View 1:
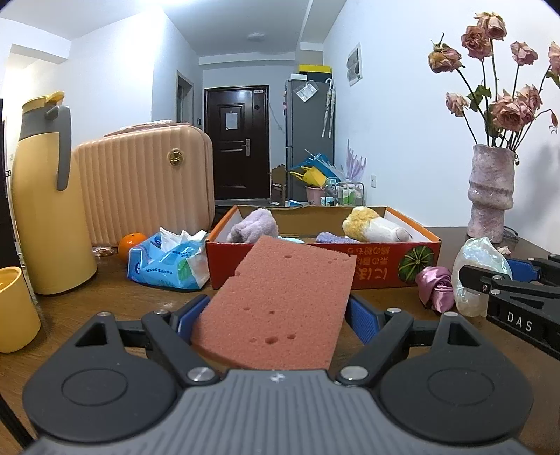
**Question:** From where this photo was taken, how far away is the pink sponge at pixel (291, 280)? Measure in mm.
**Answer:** 143

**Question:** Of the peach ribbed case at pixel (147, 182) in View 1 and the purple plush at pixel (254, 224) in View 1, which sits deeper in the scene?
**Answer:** peach ribbed case

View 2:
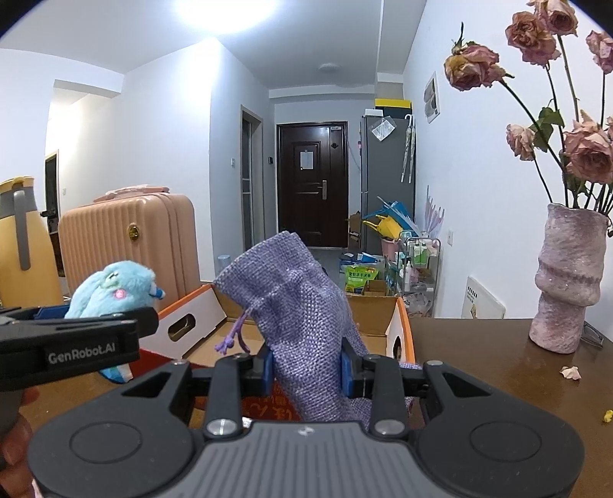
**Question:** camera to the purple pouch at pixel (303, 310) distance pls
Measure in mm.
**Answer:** 122

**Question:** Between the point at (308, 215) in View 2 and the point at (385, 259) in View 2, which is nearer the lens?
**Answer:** point at (385, 259) in View 2

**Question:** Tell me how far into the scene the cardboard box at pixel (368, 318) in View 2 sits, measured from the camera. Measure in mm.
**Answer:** 434

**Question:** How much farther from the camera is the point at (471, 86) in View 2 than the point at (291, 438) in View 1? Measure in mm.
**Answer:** 180

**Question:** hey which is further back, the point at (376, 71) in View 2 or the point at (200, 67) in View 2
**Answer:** point at (376, 71) in View 2

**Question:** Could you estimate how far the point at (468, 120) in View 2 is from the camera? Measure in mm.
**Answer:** 1140

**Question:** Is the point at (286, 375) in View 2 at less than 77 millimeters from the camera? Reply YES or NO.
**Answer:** NO

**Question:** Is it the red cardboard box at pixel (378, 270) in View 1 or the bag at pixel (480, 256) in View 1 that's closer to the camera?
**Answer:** bag

